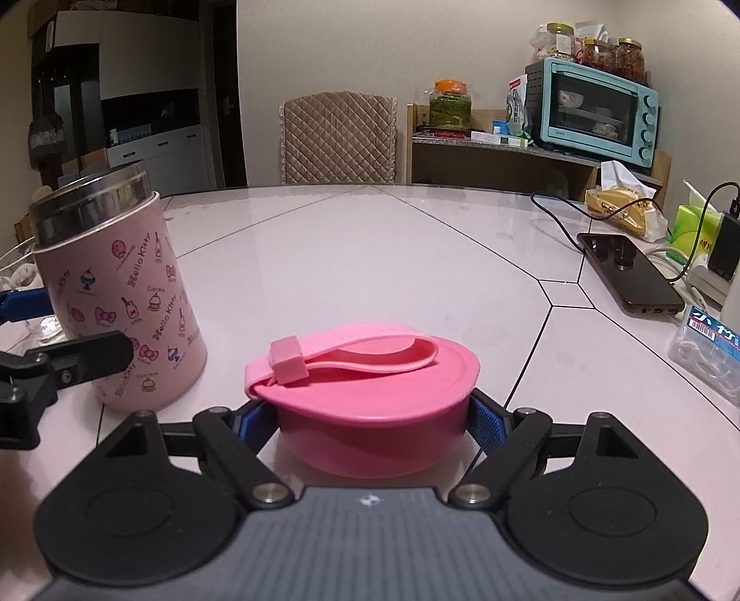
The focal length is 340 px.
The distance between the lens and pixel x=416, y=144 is 110 cm.
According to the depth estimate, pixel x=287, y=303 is 26 cm from the camera.
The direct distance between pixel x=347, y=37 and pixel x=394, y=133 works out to 46 cm.
